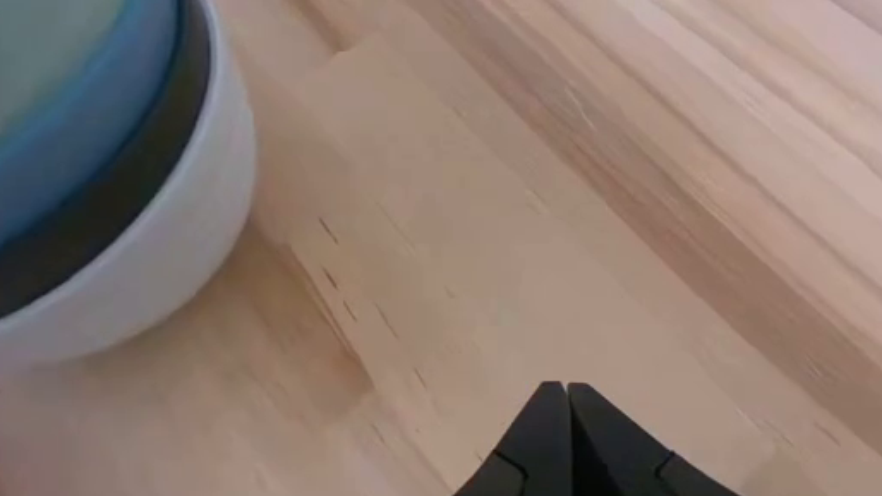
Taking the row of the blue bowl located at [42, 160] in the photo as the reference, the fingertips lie below it.
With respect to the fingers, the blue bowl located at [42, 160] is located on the left.
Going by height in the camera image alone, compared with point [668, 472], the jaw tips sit higher.
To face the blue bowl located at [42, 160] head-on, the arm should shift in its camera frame up.
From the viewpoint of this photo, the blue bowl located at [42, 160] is 12.4 cm away.
